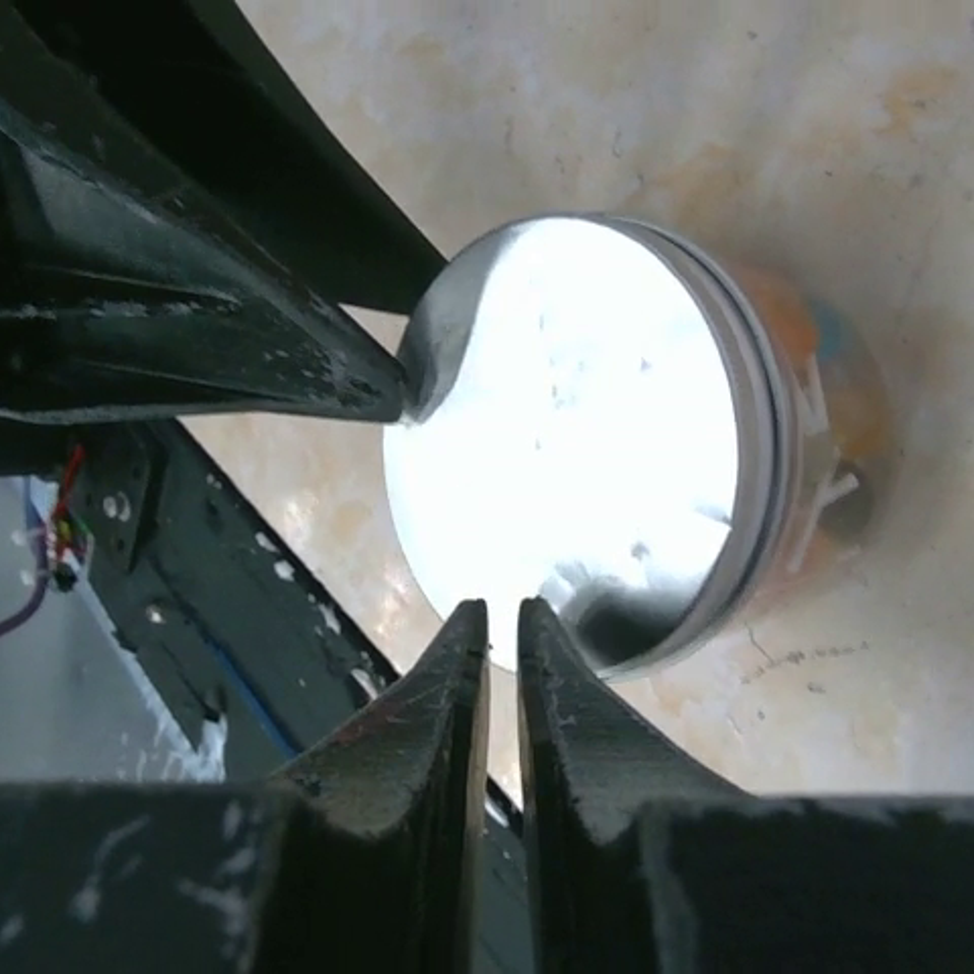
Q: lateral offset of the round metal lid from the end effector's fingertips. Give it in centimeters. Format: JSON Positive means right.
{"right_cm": 1.0}
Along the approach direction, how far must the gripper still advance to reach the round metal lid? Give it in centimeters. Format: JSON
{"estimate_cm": 2.2}
